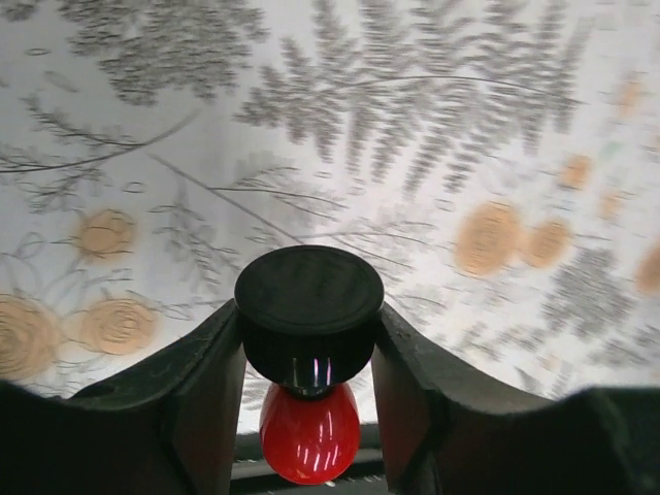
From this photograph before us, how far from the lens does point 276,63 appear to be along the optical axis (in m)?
0.156

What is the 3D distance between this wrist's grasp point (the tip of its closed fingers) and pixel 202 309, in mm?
58

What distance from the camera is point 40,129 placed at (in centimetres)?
13.8

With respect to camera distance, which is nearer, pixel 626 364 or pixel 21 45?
pixel 21 45

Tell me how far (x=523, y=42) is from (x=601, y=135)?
7.3 cm

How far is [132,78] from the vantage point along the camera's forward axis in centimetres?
14.2

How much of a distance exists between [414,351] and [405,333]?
12mm

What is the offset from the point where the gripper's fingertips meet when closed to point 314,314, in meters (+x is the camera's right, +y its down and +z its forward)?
(0.003, -0.003, -0.034)

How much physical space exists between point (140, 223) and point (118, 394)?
106 mm

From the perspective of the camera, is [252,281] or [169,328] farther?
[169,328]

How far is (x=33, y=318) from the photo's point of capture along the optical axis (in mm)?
159

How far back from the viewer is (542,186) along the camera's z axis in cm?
22.5

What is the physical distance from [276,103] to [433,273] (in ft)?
0.372

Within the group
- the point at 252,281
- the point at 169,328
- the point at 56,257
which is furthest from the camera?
the point at 169,328

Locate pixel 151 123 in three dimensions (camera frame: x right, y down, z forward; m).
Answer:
(-0.061, -0.042, 0.149)

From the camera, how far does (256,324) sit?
0.114m

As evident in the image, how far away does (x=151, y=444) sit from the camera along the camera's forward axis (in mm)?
59

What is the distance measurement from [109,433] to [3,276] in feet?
0.450

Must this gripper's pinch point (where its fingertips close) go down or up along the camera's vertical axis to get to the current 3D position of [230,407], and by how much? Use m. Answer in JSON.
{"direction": "down", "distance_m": 0.021}

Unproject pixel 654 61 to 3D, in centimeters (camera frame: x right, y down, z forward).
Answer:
(15.7, -9.0, 21.9)

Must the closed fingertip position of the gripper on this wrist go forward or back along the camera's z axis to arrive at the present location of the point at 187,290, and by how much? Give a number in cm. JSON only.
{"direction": "forward", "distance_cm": 2.8}

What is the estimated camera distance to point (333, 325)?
11.3cm

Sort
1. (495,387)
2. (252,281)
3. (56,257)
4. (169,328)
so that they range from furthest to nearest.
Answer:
(169,328)
(56,257)
(252,281)
(495,387)

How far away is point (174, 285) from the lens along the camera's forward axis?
17.4 cm

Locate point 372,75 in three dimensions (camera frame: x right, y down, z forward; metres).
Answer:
(0.016, -0.066, 0.171)

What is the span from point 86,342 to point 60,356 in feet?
0.036
